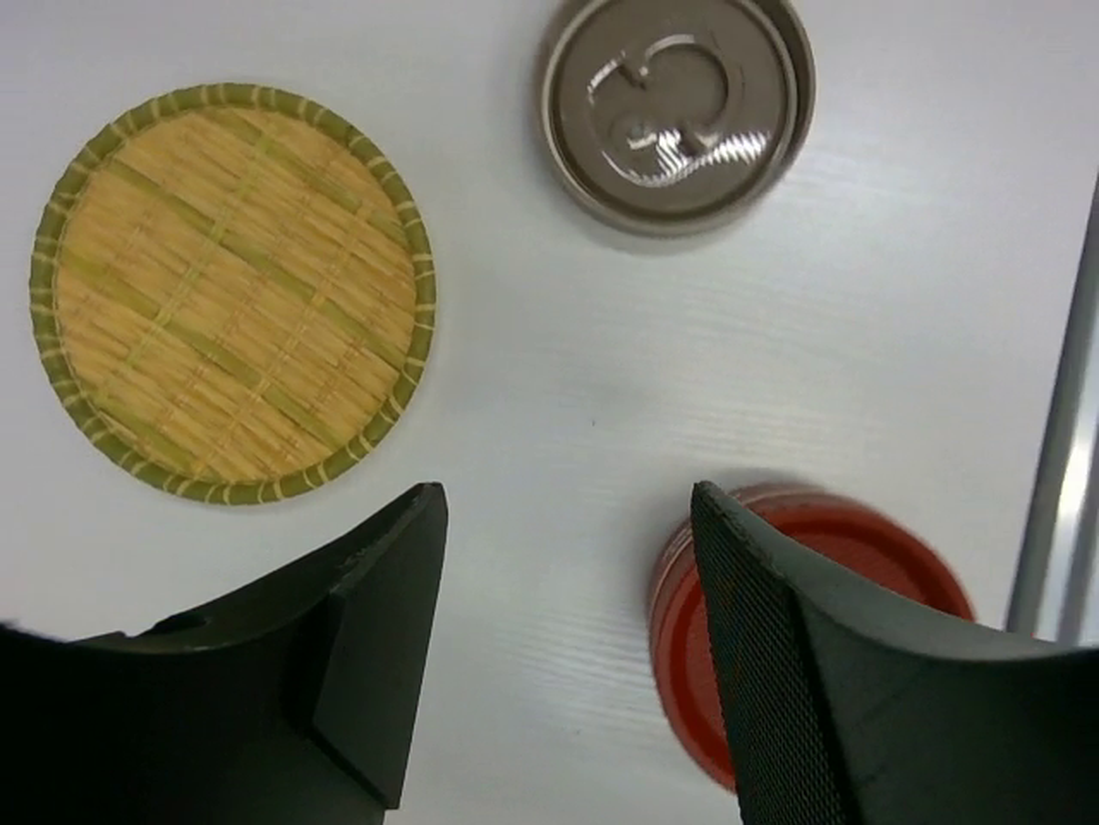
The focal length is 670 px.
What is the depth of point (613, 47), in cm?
28.7
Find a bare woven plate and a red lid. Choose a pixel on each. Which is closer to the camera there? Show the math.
Bare woven plate: at (234, 270), depth ≈ 29.7 cm
Red lid: at (856, 537), depth ≈ 24.0 cm
Depths: 24.0 < 29.7
Closer: red lid
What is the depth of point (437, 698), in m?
0.31
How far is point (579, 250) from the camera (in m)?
0.30
